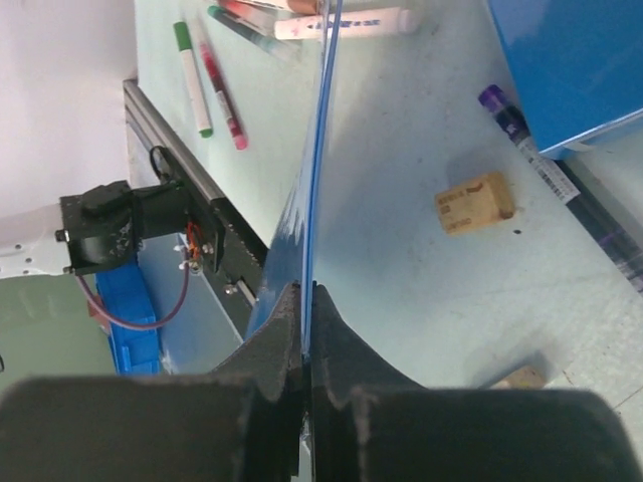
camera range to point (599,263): 16.9 cm.
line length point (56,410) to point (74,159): 83.2 cm.
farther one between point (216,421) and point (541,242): Point (541,242).
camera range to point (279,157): 34.9 cm.
